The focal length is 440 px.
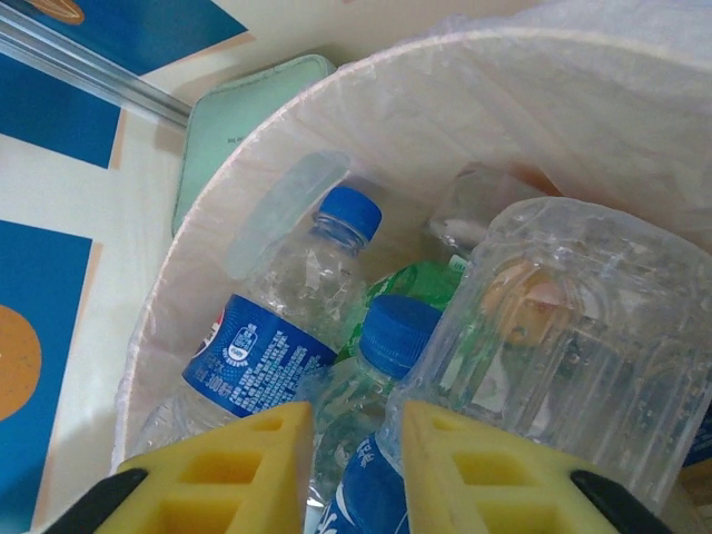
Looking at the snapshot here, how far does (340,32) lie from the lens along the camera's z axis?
47.3 cm

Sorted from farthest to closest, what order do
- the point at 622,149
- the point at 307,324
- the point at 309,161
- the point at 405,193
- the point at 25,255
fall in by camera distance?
the point at 25,255, the point at 405,193, the point at 309,161, the point at 307,324, the point at 622,149

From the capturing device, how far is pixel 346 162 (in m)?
0.207

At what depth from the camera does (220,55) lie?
0.552 metres

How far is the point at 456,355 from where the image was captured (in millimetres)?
133

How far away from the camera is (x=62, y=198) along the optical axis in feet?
1.984

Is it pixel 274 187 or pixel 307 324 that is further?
pixel 274 187

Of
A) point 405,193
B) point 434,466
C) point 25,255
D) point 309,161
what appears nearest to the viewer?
point 434,466

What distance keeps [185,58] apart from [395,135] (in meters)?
0.506

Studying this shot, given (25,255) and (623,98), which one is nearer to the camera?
(623,98)

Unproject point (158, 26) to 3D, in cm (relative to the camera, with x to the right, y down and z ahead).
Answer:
(-23.1, -28.4, 51.1)

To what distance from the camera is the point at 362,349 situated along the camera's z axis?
146 mm

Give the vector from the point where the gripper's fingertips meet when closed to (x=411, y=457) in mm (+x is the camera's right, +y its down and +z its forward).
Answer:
(10, 3, -9)

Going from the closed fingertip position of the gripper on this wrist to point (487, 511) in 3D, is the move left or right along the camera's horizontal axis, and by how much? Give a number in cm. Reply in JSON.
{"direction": "right", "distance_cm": 1.6}

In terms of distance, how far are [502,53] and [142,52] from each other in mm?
596

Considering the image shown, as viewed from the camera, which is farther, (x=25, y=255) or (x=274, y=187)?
(x=25, y=255)

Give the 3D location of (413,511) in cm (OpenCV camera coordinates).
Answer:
(1.2, 4.8, 8.6)

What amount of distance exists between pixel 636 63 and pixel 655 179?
0.059 meters

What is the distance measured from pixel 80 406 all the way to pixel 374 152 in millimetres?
655

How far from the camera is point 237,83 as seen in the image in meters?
0.555

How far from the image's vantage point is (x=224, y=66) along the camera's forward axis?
579 millimetres

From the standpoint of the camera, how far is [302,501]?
8.0cm

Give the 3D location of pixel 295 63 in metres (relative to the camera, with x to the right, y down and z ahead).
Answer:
(-0.067, -0.233, 0.499)

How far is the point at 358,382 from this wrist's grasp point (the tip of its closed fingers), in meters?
0.055

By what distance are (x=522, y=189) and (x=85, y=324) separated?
25.78 inches

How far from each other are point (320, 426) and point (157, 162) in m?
0.683

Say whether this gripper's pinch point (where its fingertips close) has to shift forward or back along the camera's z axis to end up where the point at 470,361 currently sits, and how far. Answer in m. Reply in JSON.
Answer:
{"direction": "forward", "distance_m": 0.041}
